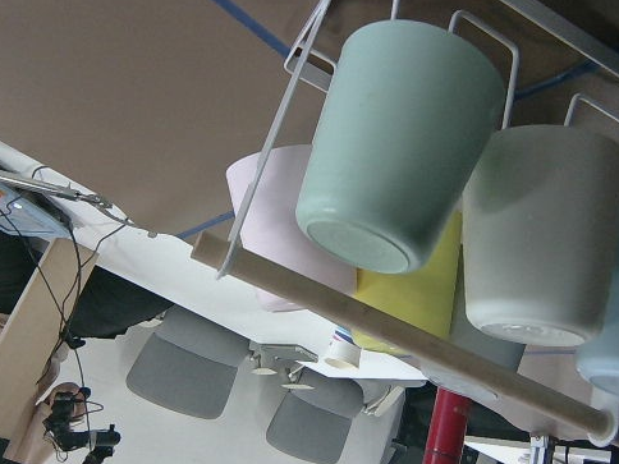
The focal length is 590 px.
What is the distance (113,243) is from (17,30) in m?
0.774

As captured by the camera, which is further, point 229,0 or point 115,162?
point 115,162

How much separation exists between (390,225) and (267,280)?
0.242ft

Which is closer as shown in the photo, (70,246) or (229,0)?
(229,0)

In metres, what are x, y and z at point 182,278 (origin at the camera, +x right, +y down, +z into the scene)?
(-0.268, 0.097, 1.262)

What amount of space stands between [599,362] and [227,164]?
1.209 ft

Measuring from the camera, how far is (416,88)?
226 millimetres

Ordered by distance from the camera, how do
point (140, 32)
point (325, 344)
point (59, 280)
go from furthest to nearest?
point (325, 344), point (59, 280), point (140, 32)

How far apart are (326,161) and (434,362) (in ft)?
0.397

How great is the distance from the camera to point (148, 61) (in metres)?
0.447

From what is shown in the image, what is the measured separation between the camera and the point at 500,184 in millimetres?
260

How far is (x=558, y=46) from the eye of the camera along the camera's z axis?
321 millimetres

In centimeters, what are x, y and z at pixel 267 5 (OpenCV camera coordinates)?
(-2.5, -13.7, 35.9)

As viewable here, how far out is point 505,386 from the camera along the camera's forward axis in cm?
29.8

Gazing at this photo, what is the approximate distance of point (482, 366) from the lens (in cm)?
29.4

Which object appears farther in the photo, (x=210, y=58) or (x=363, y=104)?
(x=210, y=58)

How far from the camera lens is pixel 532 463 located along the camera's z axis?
1.105m

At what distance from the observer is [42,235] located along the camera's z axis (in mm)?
1184

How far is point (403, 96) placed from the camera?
0.225 meters

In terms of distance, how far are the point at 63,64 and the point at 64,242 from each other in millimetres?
859

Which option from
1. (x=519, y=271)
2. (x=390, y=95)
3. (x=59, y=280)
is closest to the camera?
(x=390, y=95)

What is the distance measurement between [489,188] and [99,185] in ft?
1.733

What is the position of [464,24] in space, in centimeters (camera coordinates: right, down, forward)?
(8.6, -11.4, 32.6)
